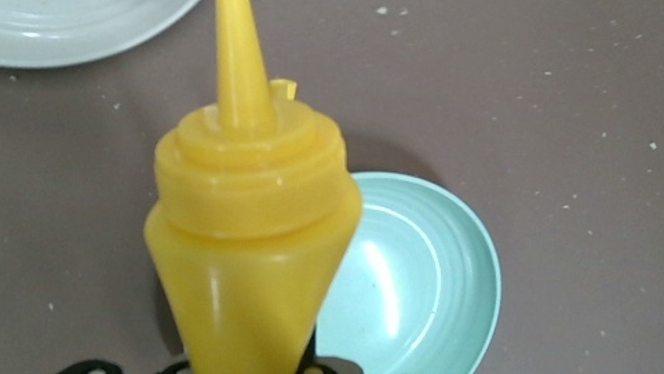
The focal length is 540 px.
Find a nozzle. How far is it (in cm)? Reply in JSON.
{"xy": [247, 112], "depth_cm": 10.0}
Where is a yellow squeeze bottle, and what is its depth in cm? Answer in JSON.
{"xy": [252, 221], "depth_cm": 10.2}
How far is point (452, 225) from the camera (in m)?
0.335
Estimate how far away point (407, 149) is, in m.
0.330
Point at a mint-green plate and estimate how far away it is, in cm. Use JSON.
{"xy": [412, 304], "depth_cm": 35.7}
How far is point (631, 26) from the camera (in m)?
0.352
